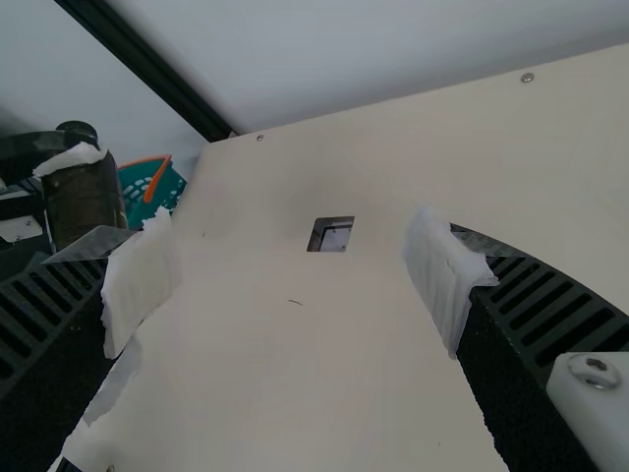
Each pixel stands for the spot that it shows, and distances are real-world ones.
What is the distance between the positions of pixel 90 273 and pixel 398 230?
0.394m

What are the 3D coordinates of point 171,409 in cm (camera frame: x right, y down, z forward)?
(-19.3, 23.3, 51.3)

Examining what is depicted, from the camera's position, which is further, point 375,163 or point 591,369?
point 375,163

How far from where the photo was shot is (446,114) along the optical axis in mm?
496

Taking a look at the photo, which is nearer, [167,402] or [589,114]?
[589,114]

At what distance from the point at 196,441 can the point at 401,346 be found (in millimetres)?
282

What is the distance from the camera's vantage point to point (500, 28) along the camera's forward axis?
0.481 m

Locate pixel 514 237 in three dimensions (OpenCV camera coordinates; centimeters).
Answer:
(19.4, 0.2, 37.4)

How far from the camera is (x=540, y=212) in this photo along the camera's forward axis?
0.372 metres

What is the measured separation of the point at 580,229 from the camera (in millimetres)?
345

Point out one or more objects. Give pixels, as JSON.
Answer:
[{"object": "teal basket", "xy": [147, 188]}]

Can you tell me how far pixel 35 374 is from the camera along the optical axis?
0.222 ft

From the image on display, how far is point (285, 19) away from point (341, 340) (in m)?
0.460

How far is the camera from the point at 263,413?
1.424 feet

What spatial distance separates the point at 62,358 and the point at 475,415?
334mm

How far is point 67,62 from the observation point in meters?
0.782

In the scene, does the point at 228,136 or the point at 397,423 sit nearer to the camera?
the point at 397,423

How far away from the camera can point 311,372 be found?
42.6cm
